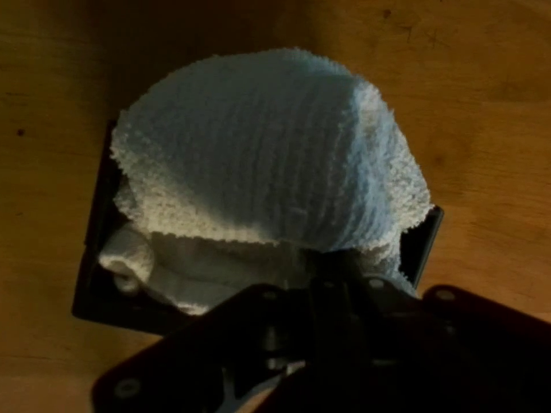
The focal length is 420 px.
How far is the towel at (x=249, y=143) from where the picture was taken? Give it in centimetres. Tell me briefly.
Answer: Close to 14.7 centimeters.
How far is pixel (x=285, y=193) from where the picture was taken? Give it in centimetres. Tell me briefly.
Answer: Close to 14.7 centimeters.
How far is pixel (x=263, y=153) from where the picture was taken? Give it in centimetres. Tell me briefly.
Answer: Close to 14.5 centimeters.
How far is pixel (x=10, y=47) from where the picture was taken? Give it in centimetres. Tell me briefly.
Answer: Close to 25.4 centimeters.
